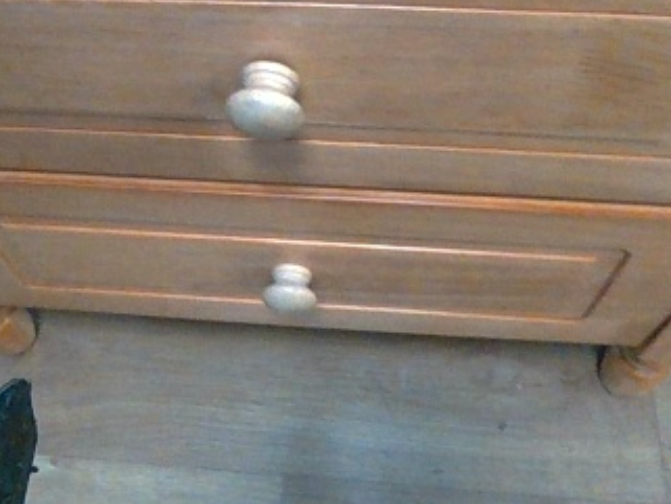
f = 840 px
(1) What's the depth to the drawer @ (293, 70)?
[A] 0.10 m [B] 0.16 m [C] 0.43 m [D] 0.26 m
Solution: D
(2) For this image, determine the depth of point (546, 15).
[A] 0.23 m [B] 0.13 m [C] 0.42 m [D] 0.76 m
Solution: A
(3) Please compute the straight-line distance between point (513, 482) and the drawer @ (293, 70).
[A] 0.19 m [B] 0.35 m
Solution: B
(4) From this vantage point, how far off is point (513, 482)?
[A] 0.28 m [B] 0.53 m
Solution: B
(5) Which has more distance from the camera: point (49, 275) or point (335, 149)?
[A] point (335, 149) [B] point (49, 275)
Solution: B
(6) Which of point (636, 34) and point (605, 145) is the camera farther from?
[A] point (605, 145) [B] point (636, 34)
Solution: A
